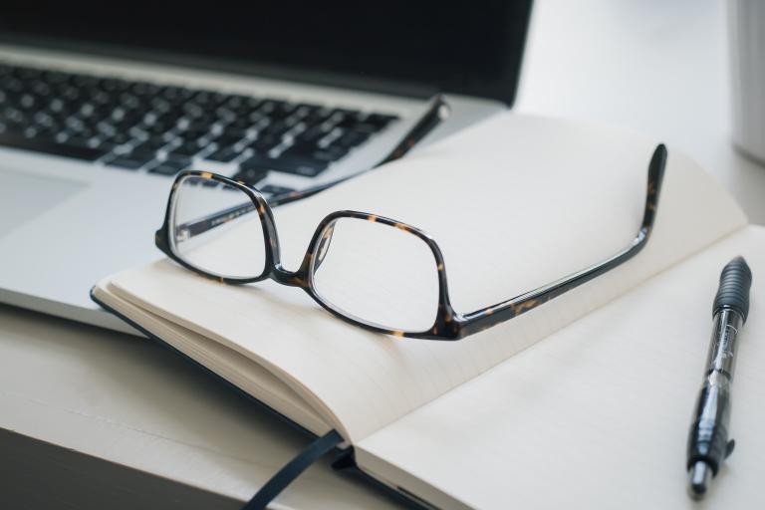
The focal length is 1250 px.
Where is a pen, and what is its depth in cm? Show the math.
Pixel: (718, 379)
Edges: (696, 498), (738, 257)
Apparent size = sqrt((738 - 696)^2 + (498 - 257)^2) = 245 px
Real size: about 8.4 cm
Depth = focal length * real size / apparent size = 1250 * 8.4 / 245 = 42.9 cm
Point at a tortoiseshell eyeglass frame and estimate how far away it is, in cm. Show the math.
Pixel: (446, 312)
Edges: (159, 248), (637, 252)
Apparent size = sqrt((637 - 159)^2 + (252 - 248)^2) = 478 px
Real size: about 17.7 cm
Depth = focal length * real size / apparent size = 1250 * 17.7 / 478 = 46.3 cm
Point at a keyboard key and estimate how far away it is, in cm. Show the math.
Pixel: (287, 164)
Edges: (242, 161), (326, 167)
Apparent size = sqrt((326 - 242)^2 + (167 - 161)^2) = 84 px
Real size: about 4.2 cm
Depth = focal length * real size / apparent size = 1250 * 4.2 / 84 = 62.5 cm
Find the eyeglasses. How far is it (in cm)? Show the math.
Pixel: (351, 256)
Edges: (159, 236), (637, 252)
Apparent size = sqrt((637 - 159)^2 + (252 - 236)^2) = 478 px
Real size: about 18.3 cm
Depth = focal length * real size / apparent size = 1250 * 18.3 / 478 = 47.9 cm
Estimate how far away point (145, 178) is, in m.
0.623
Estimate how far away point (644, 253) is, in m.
0.513
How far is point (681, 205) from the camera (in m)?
0.542
